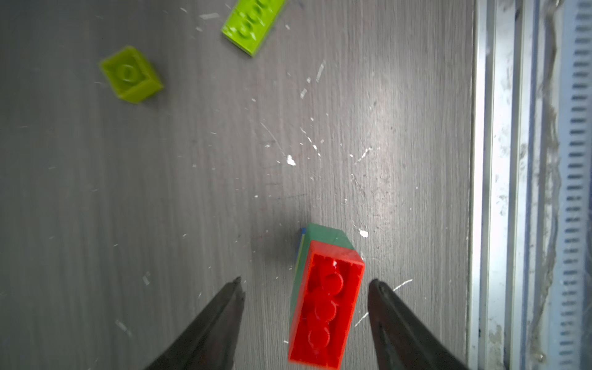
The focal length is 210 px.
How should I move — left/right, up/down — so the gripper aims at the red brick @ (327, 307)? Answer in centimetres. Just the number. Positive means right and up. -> (1.5, -2.5)
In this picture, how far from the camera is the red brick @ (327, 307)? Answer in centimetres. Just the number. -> 11.6
